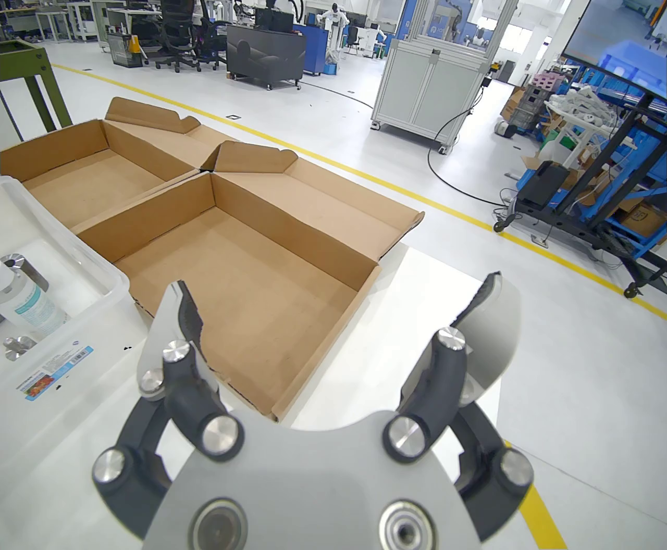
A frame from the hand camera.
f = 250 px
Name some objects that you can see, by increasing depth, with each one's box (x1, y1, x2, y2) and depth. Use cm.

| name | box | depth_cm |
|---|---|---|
| open cardboard box | [79, 141, 424, 419] | 40.9 |
| open cardboard box | [0, 97, 233, 234] | 46.7 |
| flat screen monitor | [255, 8, 293, 33] | 295.5 |
| black office chair | [155, 0, 201, 73] | 317.3 |
| black office chair | [195, 19, 231, 70] | 350.6 |
| blue cabinet | [297, 26, 328, 74] | 372.4 |
| white humanoid robot | [316, 3, 349, 63] | 508.1 |
| flat screen monitor | [345, 11, 367, 29] | 594.0 |
| black office chair | [347, 25, 360, 55] | 597.0 |

